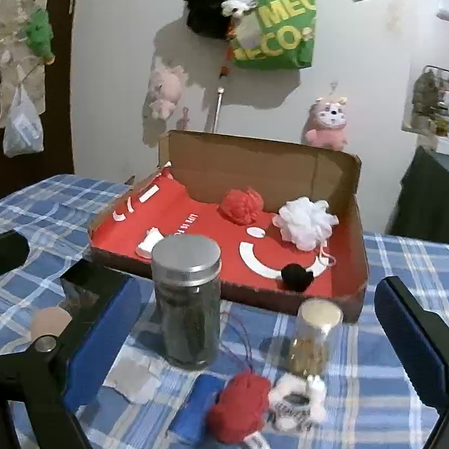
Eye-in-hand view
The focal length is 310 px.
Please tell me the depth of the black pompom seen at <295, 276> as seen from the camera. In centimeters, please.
Its depth is about 38.3 cm.

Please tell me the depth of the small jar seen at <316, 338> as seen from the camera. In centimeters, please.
Its depth is about 24.7 cm.

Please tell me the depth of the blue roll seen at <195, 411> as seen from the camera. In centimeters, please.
Its depth is about 21.2 cm.

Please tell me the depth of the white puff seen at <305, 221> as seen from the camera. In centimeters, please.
Its depth is about 48.4 cm.

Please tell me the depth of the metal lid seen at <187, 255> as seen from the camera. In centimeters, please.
Its depth is about 24.1 cm.

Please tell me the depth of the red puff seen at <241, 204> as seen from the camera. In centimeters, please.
Its depth is about 53.1 cm.

